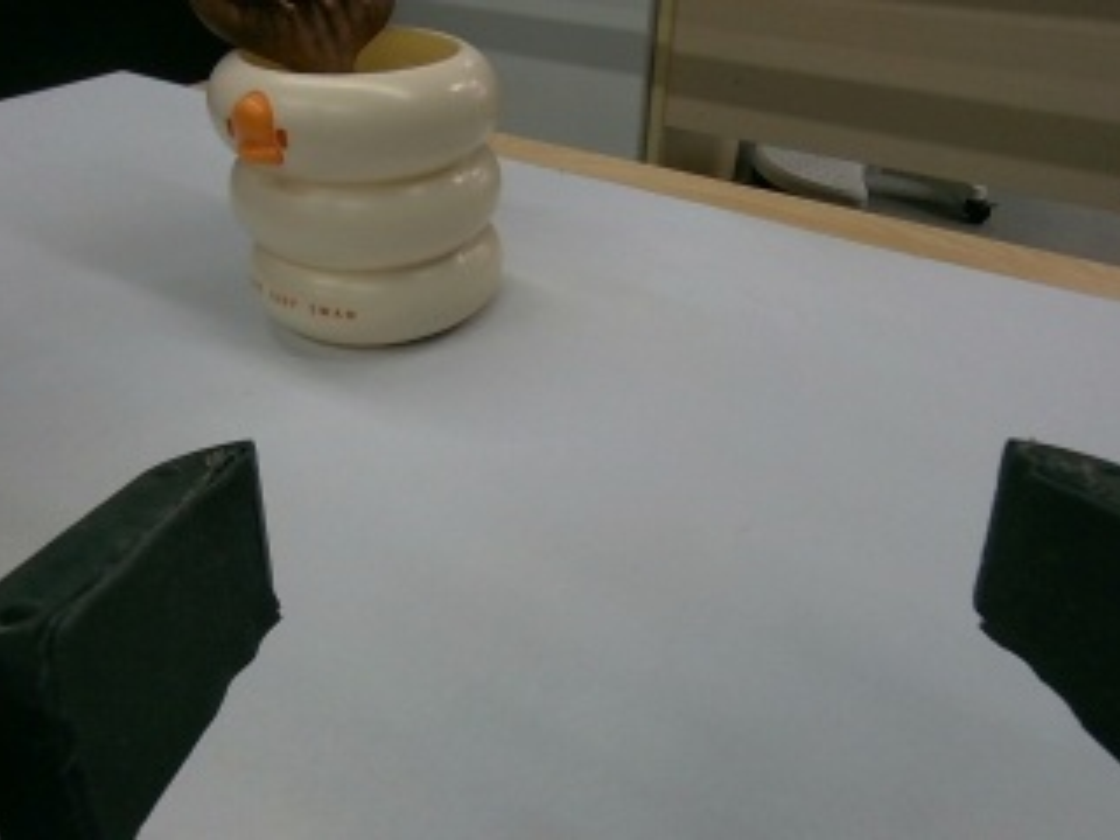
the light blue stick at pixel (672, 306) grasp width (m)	Not in this picture
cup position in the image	(365, 194)
